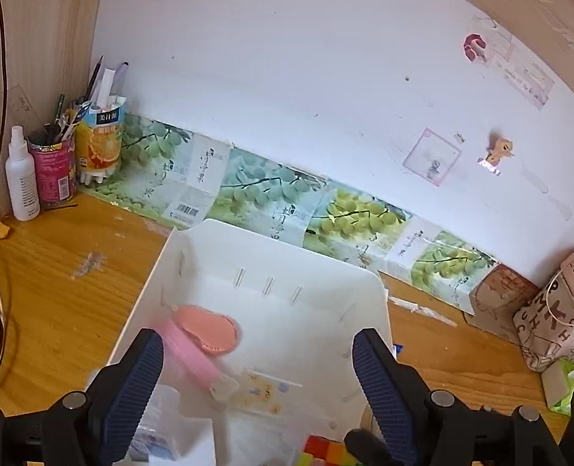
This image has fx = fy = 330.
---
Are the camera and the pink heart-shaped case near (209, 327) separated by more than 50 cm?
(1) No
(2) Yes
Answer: (1) No
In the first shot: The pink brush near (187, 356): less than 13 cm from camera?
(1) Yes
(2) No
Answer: (2) No
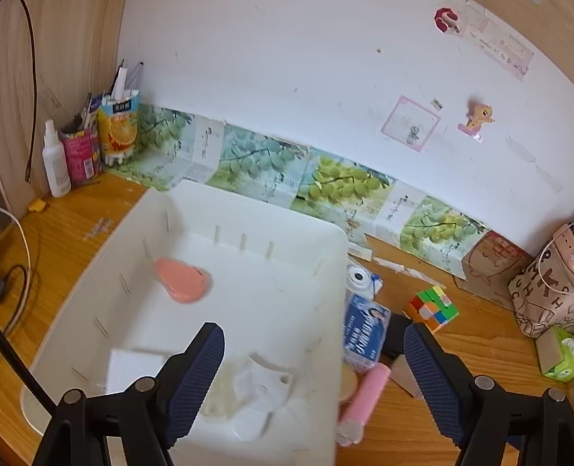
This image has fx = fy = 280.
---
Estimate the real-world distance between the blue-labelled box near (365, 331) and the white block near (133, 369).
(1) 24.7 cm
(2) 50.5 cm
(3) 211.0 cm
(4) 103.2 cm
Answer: (1) 24.7 cm
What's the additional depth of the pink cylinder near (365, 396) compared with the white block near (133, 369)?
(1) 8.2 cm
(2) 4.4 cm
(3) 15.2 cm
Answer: (2) 4.4 cm
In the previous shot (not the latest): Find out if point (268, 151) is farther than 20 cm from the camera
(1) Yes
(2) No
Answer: (1) Yes
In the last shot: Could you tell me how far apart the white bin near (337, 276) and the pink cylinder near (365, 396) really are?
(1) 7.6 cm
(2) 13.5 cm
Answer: (2) 13.5 cm
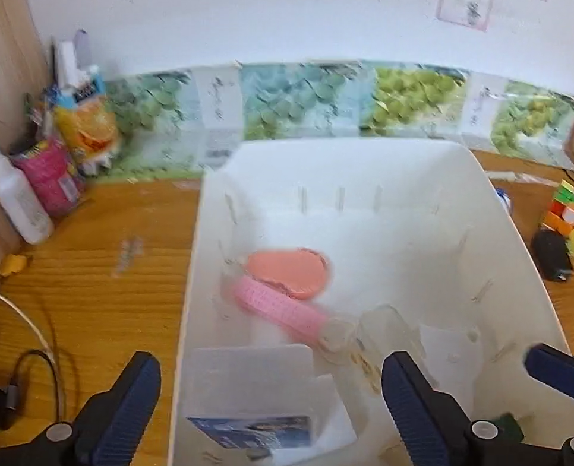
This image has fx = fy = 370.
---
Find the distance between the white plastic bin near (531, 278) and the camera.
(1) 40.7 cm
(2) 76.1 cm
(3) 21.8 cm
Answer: (3) 21.8 cm
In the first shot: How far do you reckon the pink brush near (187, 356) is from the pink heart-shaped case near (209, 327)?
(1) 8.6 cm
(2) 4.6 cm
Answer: (2) 4.6 cm
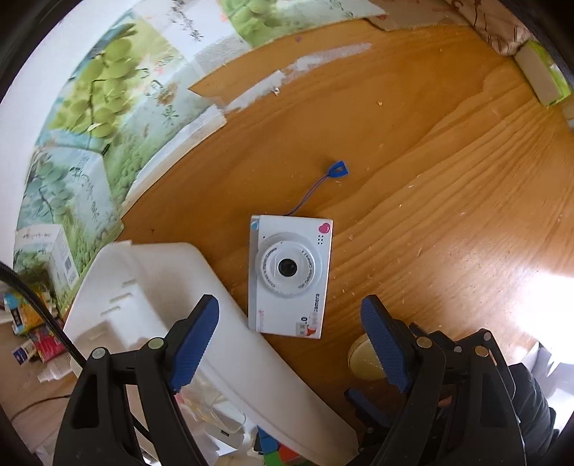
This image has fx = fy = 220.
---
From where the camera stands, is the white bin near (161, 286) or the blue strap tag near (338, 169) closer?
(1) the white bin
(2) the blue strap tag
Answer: (1) the white bin
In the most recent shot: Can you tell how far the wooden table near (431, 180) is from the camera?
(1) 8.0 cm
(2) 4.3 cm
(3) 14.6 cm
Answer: (3) 14.6 cm
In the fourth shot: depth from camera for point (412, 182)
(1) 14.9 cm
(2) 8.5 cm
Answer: (1) 14.9 cm
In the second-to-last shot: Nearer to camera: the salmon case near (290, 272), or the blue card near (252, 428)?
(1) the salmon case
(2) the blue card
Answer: (2) the blue card
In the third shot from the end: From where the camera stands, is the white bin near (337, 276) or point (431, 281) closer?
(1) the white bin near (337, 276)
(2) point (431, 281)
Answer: (1) the white bin near (337, 276)
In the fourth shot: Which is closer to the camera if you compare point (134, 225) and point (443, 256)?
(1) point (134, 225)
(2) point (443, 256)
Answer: (2) point (443, 256)
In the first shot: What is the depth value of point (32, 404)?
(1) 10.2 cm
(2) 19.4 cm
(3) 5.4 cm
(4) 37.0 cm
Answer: (2) 19.4 cm
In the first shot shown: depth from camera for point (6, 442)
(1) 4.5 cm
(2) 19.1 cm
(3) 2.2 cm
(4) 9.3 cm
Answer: (1) 4.5 cm
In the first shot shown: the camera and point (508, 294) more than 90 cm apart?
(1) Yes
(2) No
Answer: (2) No
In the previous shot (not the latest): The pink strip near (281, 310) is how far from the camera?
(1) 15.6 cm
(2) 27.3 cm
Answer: (2) 27.3 cm
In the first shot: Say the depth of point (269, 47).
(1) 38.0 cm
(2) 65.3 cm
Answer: (1) 38.0 cm
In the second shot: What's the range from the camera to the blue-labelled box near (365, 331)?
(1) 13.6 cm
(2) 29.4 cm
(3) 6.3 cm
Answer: (2) 29.4 cm
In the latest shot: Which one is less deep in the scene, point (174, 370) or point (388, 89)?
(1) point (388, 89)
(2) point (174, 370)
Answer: (2) point (174, 370)
